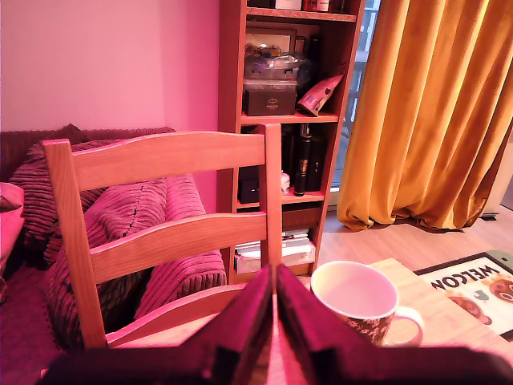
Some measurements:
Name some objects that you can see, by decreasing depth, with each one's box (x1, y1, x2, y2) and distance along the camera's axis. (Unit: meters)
- yellow curtain: [337, 0, 513, 229], 1.756 m
- welcome doormat: [415, 250, 513, 341], 1.619 m
- black box: [305, 136, 327, 192], 1.352 m
- black box: [238, 180, 259, 204], 1.338 m
- black bottle: [294, 133, 312, 197], 1.319 m
- pink snack bag: [297, 75, 343, 116], 1.224 m
- wooden bookshelf: [217, 0, 365, 283], 1.221 m
- clear plastic container: [244, 55, 305, 80], 1.204 m
- black box: [243, 80, 297, 116], 1.191 m
- corduroy cushion: [10, 140, 118, 264], 0.907 m
- sofa: [0, 124, 226, 384], 0.812 m
- corduroy cushion: [45, 179, 166, 346], 0.792 m
- corduroy cushion: [135, 175, 226, 319], 0.689 m
- wooden chair: [43, 124, 281, 348], 0.482 m
- patterned mug: [311, 261, 424, 346], 0.385 m

